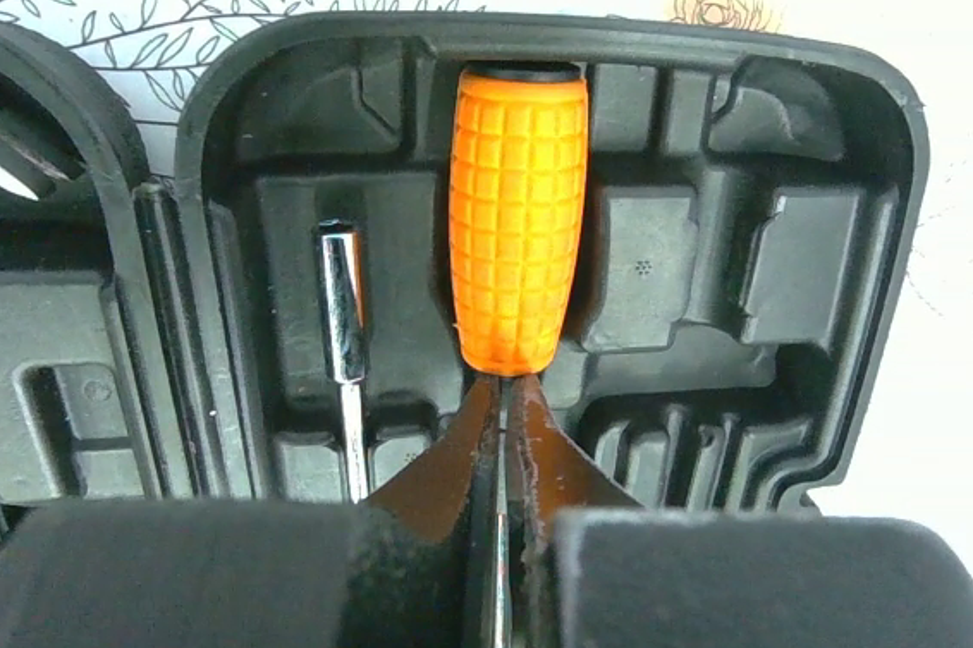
Based on the photo, the length of the orange handle is estimated at 6.1 centimetres.
